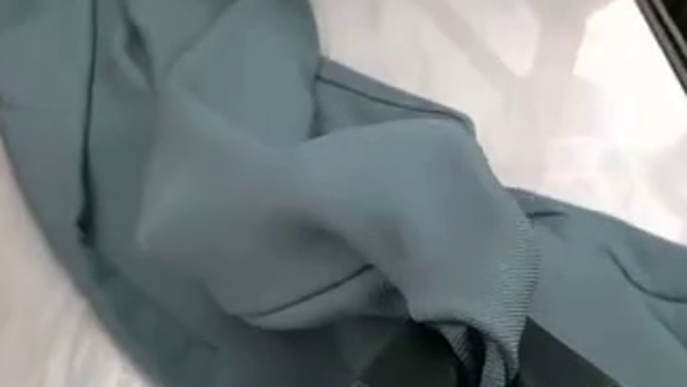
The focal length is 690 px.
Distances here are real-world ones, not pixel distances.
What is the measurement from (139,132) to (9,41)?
0.133 m

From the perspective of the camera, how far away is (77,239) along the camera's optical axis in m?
0.348

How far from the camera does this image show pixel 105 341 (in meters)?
0.318

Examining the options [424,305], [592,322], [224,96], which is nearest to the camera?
[424,305]

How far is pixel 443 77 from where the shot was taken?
46.8 centimetres

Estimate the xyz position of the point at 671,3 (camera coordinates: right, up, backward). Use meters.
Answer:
(0.343, 0.200, -0.696)

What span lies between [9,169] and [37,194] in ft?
0.131

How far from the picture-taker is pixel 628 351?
0.873 ft

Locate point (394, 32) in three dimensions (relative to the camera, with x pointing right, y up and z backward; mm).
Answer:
(38, 117, -506)

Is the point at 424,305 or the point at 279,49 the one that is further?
the point at 279,49

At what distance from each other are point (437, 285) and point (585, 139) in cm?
35.5

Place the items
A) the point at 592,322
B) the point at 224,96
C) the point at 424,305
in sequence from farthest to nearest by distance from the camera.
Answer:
the point at 224,96 > the point at 592,322 > the point at 424,305

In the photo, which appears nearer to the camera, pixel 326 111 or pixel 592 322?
pixel 592 322

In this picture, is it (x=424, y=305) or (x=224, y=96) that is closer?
(x=424, y=305)

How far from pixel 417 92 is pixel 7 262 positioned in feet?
0.843

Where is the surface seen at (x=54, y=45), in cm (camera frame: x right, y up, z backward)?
(-18.3, 9.4, -45.8)

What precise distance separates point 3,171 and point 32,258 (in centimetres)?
7.1

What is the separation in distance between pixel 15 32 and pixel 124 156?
0.147 meters

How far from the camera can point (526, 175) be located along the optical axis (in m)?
0.398

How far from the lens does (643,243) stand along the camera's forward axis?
0.324 metres

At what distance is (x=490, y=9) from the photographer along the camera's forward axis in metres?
0.532

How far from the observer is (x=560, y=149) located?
1.360 feet

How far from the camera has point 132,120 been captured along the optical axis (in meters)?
0.408
